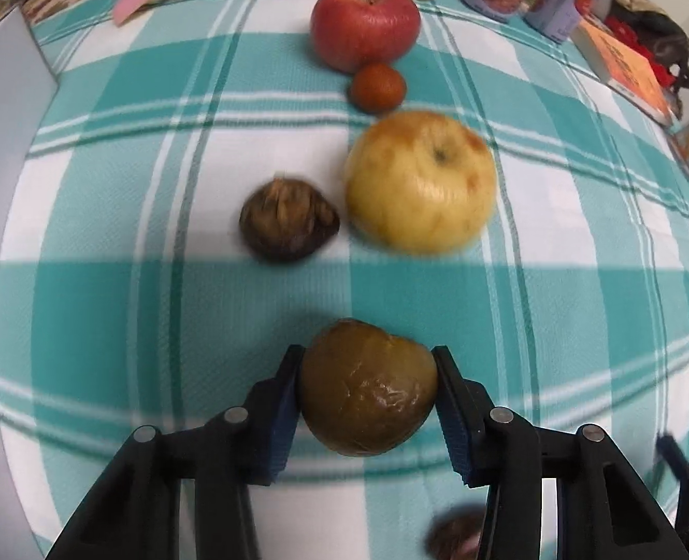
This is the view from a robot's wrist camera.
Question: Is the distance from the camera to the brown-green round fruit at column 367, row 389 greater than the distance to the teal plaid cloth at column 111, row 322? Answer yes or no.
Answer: no

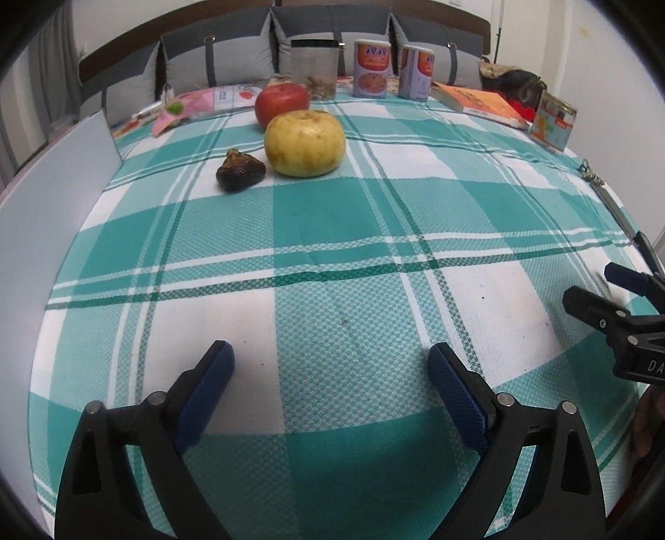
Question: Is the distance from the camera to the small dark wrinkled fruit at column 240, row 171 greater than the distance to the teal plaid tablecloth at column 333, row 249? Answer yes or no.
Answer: yes

